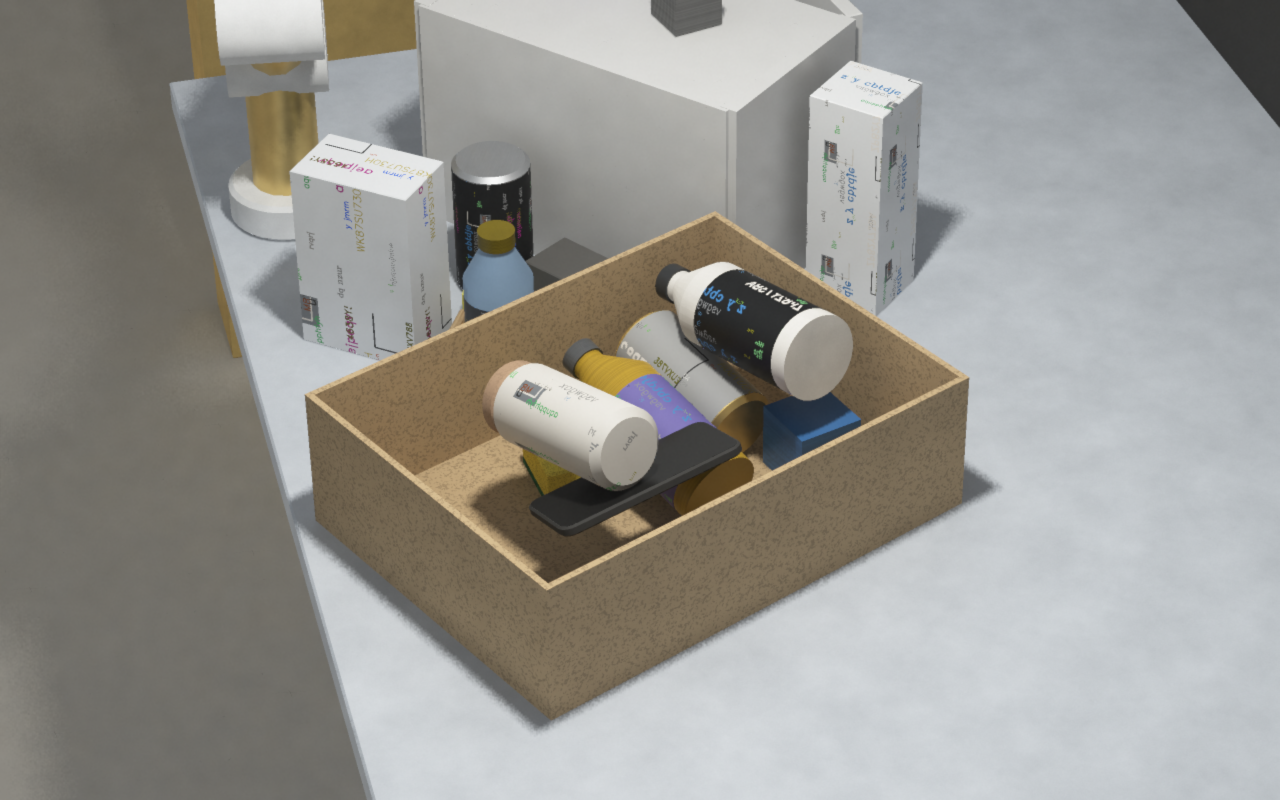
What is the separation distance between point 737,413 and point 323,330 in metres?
0.383

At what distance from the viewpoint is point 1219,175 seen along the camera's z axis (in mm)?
2922

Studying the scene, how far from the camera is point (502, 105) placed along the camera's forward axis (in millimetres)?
2761

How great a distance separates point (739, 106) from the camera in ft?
8.596

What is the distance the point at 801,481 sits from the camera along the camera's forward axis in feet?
7.864

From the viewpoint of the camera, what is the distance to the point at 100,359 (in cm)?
434.6

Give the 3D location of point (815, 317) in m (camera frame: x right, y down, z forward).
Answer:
(0.132, -0.062, 2.470)

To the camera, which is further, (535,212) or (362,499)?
(535,212)

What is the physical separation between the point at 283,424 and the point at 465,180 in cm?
25.7

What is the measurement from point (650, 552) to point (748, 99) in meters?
0.471

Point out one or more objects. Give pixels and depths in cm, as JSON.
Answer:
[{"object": "can", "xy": [490, 196], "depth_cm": 270.8}, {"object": "jar", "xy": [571, 424], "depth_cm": 237.6}]

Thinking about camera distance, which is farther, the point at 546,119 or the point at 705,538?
the point at 546,119

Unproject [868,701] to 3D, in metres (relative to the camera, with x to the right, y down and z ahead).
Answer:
(0.164, 0.216, 2.353)

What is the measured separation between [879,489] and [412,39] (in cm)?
181.1

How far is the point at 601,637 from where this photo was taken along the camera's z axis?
2332 mm

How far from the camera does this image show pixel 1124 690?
2360 millimetres

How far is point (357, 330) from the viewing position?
2695mm

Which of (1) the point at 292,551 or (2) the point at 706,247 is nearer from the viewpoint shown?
(2) the point at 706,247
